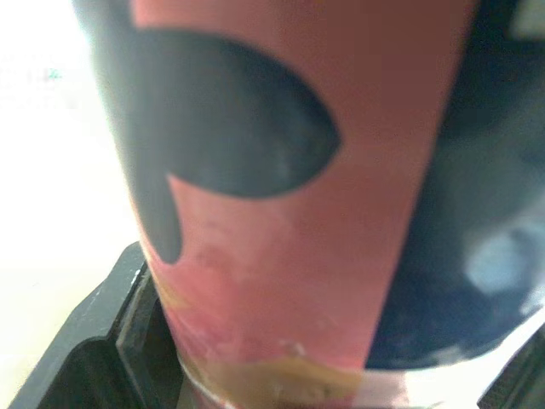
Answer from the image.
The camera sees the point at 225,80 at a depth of 0.039 m.
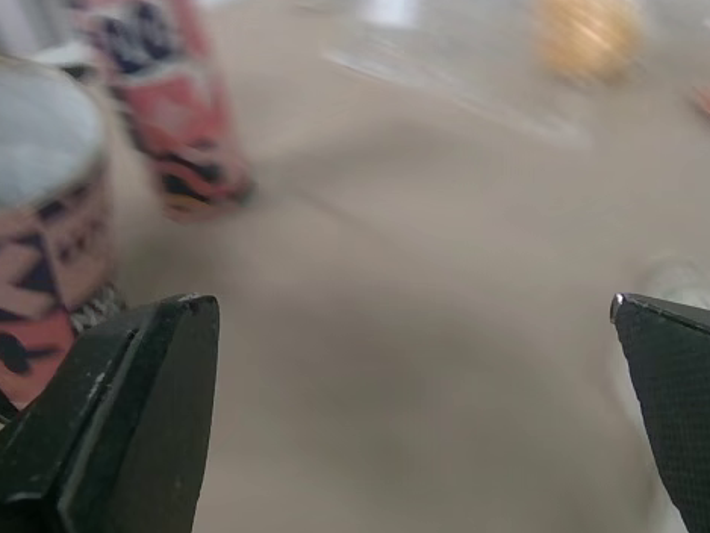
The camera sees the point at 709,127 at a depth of 0.383 m.
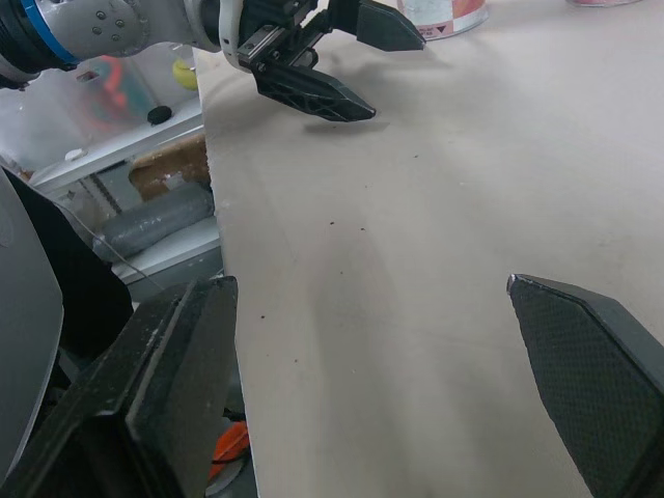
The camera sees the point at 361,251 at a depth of 0.173 m.
